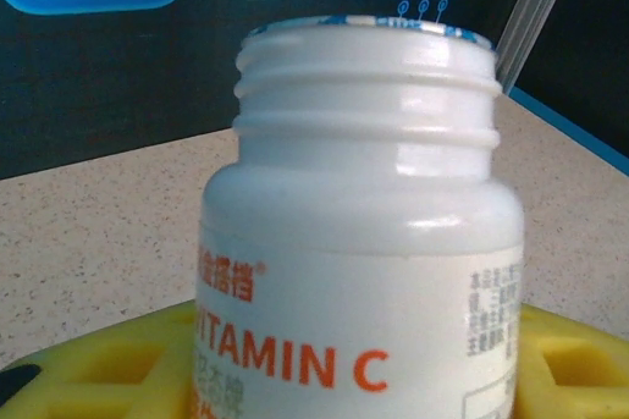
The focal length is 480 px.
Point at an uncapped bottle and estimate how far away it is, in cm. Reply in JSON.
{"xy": [363, 243], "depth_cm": 5.2}
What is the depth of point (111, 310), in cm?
32.7
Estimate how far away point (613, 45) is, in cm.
66.0
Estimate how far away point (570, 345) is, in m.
0.070
